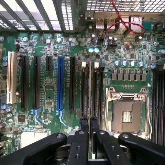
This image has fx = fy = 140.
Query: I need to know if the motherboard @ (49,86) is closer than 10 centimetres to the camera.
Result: Nope.
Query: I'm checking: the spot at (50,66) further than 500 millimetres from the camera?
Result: Nope.
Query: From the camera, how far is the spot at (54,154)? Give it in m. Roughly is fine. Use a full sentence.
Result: Seen from the camera, the spot at (54,154) lies at a depth of 0.10 metres.
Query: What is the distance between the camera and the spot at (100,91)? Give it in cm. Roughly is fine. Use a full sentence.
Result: The camera sees the spot at (100,91) at a depth of 23 centimetres.
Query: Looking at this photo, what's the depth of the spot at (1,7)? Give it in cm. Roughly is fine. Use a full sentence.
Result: The distance between the lens and the spot at (1,7) is 16 centimetres.
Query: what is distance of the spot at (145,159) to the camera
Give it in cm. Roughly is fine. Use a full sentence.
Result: The spot at (145,159) sits 9 centimetres from the camera.
